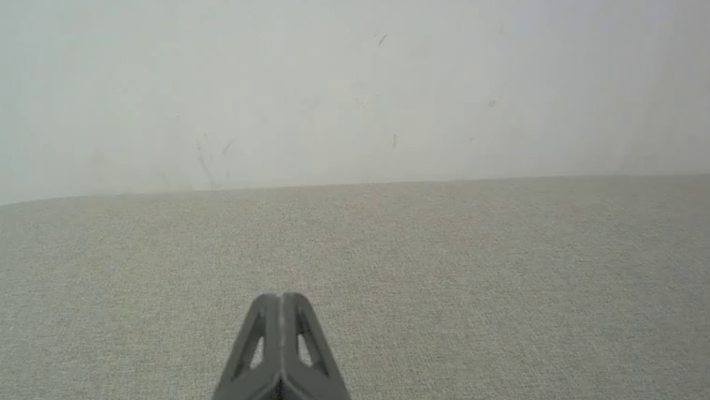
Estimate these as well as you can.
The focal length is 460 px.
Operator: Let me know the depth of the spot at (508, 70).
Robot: Close to 61.7 cm.
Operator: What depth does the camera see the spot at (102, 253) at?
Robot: I'd say 35.6 cm.
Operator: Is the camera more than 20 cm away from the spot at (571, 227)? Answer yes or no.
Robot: yes
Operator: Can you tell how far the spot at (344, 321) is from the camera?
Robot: Roughly 28.9 cm from the viewpoint.
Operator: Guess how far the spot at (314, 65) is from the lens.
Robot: 57.3 cm, roughly.
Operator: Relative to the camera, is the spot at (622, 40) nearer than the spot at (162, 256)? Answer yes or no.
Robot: no
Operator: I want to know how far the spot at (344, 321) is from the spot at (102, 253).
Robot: Around 21.6 cm, point to point.
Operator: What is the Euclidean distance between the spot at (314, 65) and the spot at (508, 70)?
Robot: Estimated: 24.4 cm.
